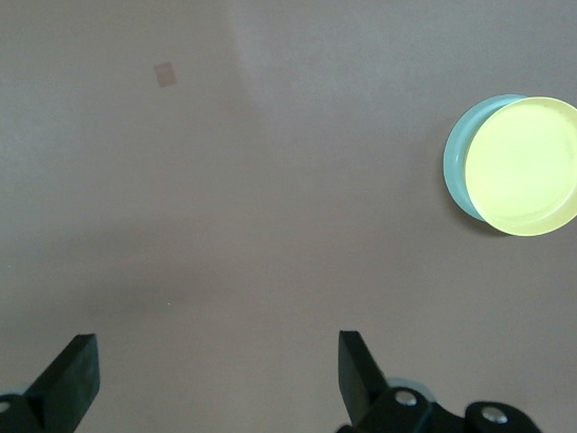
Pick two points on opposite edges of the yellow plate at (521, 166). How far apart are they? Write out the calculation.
Actual size ≈ 18.1 cm
Opposite edges: (521, 100), (521, 235)
Apparent size = 235 - 100 = 135 px
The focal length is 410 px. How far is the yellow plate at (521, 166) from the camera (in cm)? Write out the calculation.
Distance = focal length * actual size / apparent size = 410 * 18.1 / 135 = 55.0 cm
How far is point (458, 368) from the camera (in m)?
0.606
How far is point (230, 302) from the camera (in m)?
0.582
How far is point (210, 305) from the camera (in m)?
0.582
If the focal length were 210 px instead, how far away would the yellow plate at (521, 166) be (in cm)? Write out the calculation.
Distance = focal length * actual size / apparent size = 210 * 18.1 / 135 = 28.2 cm
